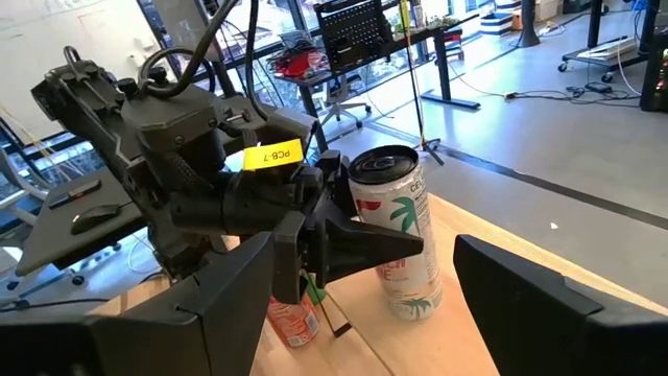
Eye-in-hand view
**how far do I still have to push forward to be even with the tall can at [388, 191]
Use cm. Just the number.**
12.1

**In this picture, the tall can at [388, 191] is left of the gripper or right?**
right

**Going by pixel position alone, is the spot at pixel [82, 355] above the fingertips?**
no

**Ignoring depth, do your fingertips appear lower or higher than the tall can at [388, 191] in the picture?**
lower

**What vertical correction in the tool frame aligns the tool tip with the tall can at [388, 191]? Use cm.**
2.9 down

